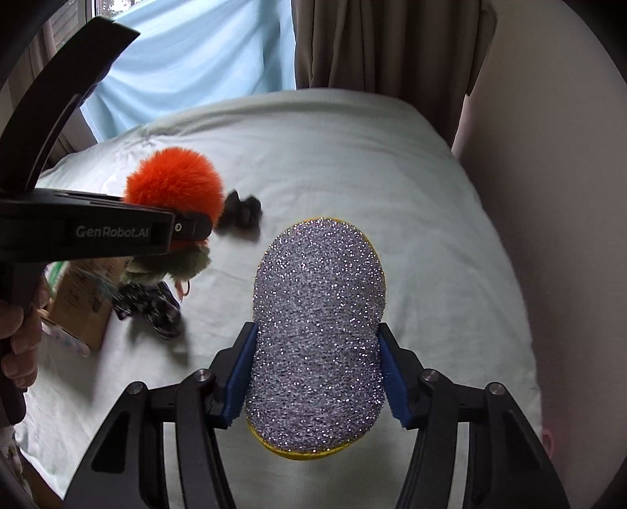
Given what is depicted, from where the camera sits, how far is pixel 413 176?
34.6cm

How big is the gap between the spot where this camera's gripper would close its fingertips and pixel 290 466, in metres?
0.131

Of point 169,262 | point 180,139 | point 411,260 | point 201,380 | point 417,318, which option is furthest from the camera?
point 180,139

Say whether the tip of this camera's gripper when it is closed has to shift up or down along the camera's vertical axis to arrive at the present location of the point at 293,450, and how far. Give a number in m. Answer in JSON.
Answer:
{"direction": "down", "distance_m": 0.035}

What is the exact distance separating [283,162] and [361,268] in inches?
12.70

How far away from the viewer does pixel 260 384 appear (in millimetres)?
90

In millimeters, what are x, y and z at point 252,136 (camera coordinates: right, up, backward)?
(-129, 274, -438)

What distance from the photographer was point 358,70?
50.9 cm

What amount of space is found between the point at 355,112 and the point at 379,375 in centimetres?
54.6

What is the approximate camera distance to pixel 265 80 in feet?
2.269

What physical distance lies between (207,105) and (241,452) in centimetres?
72.9

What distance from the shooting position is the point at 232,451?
0.155 m

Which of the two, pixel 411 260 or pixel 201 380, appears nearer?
pixel 201 380

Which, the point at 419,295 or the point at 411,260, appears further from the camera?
the point at 411,260

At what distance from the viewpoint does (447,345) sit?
0.200m

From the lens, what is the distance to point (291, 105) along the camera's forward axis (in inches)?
18.64

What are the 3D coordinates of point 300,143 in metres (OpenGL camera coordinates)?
(-0.026, 0.231, -0.407)

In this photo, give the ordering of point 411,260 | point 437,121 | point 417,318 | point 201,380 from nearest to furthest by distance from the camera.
point 201,380 < point 417,318 < point 411,260 < point 437,121

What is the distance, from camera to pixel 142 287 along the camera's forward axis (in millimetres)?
205

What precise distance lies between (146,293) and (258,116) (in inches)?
18.71

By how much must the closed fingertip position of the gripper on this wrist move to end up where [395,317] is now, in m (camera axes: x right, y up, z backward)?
(0.077, -0.012, -0.093)

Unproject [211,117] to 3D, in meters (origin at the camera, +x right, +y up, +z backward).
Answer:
(-0.260, 0.380, -0.484)

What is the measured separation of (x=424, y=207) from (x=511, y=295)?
0.170 meters

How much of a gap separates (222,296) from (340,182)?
0.229m

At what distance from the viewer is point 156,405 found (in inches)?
2.36

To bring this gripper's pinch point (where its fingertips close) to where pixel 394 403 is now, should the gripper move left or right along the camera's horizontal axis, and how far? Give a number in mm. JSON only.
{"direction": "right", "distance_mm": 29}

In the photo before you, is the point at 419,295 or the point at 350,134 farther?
the point at 350,134
